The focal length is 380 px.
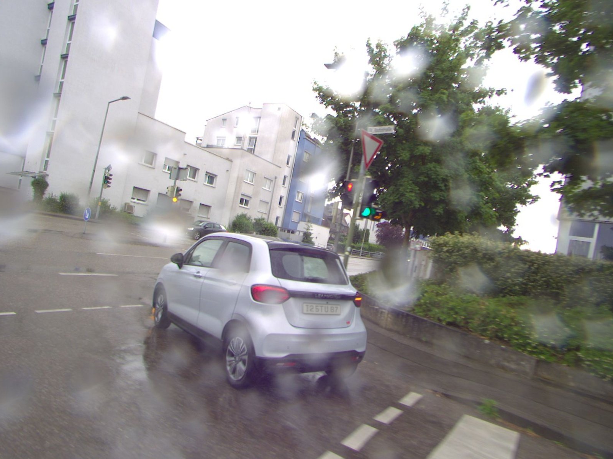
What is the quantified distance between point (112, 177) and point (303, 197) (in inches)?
1120

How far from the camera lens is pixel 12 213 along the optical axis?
20.1 meters

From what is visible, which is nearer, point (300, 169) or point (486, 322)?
point (486, 322)

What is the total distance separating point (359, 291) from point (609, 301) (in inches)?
227

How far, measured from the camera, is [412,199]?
12.8 meters

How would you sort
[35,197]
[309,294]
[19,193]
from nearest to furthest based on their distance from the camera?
[309,294] → [35,197] → [19,193]

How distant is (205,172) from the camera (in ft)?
128

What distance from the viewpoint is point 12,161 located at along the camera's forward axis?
92.9ft

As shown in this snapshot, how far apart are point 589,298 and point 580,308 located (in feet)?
1.12

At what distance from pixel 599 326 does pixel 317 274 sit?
198 inches

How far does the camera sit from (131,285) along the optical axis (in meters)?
8.96

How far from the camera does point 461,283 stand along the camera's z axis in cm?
895

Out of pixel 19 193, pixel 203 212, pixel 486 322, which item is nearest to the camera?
pixel 486 322

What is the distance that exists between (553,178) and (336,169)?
10.1m

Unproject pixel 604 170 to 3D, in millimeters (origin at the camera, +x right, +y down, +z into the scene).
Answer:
(5068, -961, 6754)

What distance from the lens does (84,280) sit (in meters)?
8.53

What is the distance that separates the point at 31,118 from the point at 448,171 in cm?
3136

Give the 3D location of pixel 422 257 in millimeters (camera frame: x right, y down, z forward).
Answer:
(3391, 813, 11299)

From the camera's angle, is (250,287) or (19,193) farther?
(19,193)

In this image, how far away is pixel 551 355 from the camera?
5921 millimetres

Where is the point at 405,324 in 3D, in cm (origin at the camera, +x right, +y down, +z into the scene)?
(204, 190, 792)

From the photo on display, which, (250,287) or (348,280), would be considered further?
(348,280)

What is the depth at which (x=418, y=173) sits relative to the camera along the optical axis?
13.4 meters
